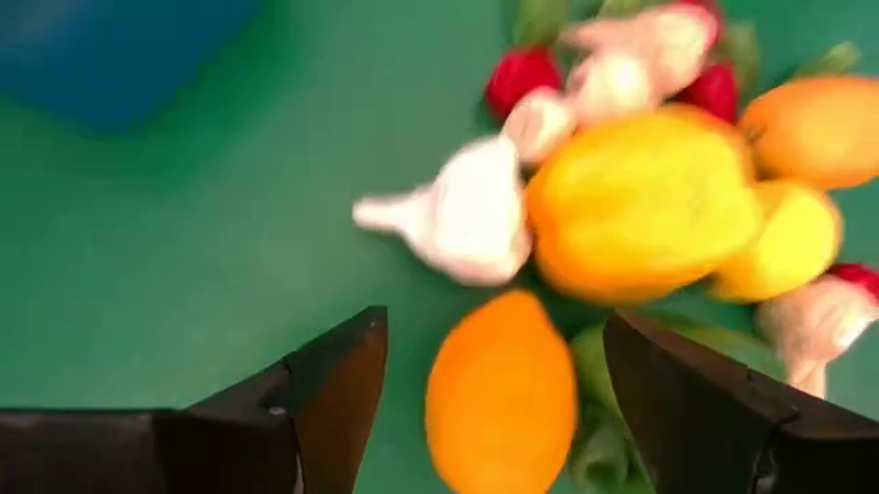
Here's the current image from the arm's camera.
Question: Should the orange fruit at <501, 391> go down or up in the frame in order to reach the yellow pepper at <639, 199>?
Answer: up

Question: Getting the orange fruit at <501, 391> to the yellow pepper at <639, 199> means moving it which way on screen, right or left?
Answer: right

